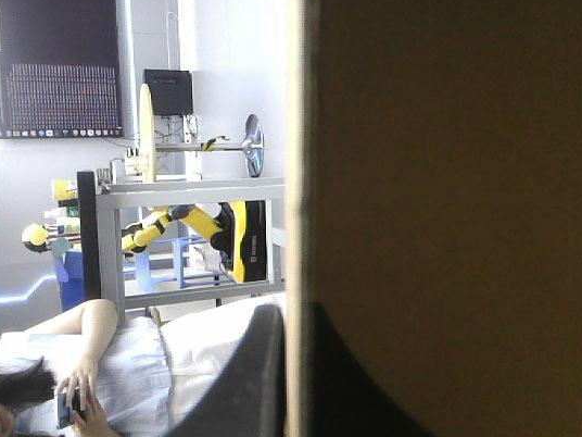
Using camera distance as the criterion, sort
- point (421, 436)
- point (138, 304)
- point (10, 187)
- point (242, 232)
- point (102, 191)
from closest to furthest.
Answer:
point (421, 436) → point (102, 191) → point (138, 304) → point (242, 232) → point (10, 187)

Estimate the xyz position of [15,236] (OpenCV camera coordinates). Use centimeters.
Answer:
(-280.9, 18.1, 550.7)

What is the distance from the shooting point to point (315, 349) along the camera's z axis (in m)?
0.095

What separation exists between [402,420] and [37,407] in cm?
158.4

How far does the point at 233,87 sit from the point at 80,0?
2.445 m

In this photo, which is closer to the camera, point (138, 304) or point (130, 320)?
point (130, 320)

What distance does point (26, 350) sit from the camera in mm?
1464

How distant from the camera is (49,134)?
17.855ft

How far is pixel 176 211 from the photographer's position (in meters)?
3.542

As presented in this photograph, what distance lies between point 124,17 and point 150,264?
257.0 cm

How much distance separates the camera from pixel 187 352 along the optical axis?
1512mm

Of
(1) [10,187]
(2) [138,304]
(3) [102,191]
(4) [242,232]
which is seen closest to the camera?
(3) [102,191]

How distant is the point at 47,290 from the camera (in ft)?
18.558

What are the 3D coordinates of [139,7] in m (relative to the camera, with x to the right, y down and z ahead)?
(-1.559, -2.179, 5.489)

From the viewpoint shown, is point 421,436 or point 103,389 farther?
point 103,389

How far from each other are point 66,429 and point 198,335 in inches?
15.65

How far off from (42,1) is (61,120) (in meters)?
1.144

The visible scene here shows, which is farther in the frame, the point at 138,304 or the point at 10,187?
the point at 10,187

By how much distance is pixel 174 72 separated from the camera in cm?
564.3

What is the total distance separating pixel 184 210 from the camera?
11.828 ft

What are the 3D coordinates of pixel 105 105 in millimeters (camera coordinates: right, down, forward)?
(-1919, -1169, 5543)

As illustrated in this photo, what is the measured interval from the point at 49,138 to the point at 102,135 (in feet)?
1.667

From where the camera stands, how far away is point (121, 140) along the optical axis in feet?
18.529
